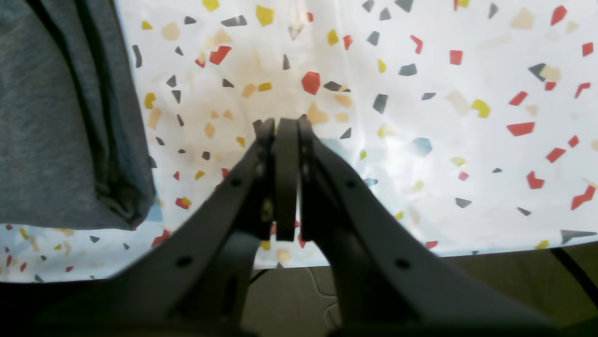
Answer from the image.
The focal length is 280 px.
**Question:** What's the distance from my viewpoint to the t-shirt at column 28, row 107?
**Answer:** I'd say 18.3 cm.

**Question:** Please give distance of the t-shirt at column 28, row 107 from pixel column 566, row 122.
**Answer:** roughly 34.5 cm

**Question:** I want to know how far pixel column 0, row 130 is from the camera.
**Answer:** 19.0 cm, roughly.

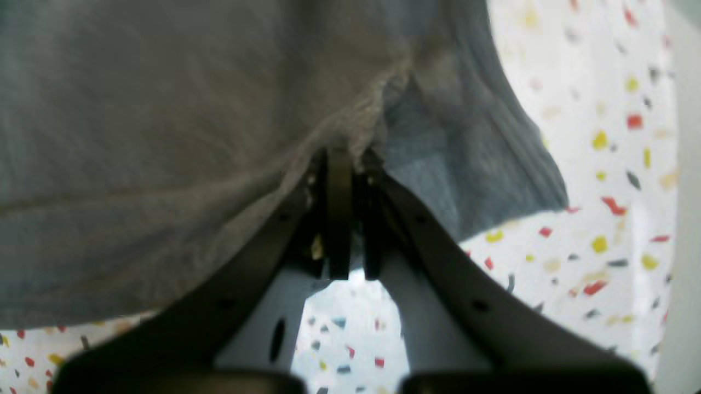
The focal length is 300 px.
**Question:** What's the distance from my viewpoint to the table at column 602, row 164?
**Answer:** I'd say 20.4 cm.

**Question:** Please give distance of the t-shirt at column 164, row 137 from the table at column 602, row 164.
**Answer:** roughly 28.3 cm

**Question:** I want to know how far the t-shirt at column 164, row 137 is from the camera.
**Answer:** 17.3 cm, roughly.

